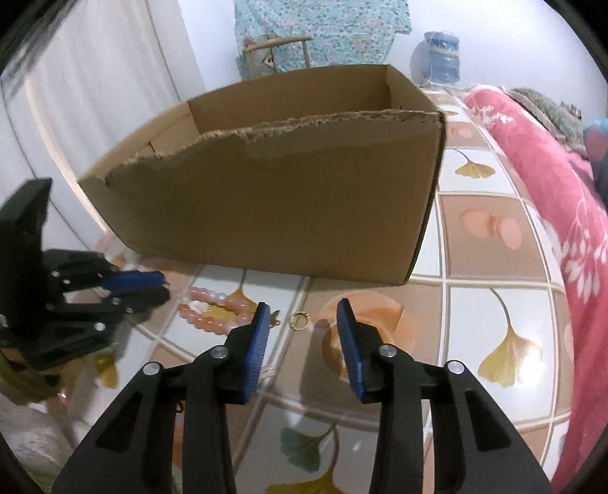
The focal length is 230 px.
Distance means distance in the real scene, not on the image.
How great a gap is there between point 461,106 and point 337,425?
20.91 inches

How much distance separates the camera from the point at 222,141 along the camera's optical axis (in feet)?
0.298

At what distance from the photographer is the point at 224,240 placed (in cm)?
15.5

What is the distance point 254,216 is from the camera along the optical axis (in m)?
0.127

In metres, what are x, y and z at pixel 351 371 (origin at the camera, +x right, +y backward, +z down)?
(0.019, -0.078, 0.045)

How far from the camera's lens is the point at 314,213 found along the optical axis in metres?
0.115

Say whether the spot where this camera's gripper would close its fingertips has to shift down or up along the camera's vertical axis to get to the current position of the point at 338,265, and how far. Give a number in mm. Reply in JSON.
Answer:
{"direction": "up", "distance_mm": 28}

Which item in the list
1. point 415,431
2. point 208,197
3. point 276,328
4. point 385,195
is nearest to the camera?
point 415,431

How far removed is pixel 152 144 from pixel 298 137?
26.2 cm

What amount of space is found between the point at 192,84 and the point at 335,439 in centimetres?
186.6

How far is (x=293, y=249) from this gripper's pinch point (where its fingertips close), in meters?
0.041

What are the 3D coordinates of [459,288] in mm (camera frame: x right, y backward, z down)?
(108, -132, 25)

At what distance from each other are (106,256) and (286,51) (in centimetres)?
191.0

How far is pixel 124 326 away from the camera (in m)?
0.162

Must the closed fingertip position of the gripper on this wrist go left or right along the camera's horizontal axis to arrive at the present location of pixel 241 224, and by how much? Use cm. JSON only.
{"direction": "left", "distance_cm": 3.7}

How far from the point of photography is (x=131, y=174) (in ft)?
0.386

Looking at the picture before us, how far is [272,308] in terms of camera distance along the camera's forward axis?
15.5 centimetres

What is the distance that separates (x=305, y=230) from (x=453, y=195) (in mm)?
160

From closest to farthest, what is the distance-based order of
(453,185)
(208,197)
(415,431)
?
1. (415,431)
2. (208,197)
3. (453,185)

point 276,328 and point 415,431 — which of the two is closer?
point 415,431

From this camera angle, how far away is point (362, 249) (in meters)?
0.129

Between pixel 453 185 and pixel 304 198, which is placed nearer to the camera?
pixel 304 198

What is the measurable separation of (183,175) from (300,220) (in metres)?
0.070

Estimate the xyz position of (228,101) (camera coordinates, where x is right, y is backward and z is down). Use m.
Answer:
(-0.103, -0.268, -0.212)

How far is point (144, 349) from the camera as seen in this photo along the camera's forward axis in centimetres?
14.6

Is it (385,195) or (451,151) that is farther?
(451,151)

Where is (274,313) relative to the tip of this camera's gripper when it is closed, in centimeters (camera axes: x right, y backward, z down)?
(-1.9, -2.1, 0.4)
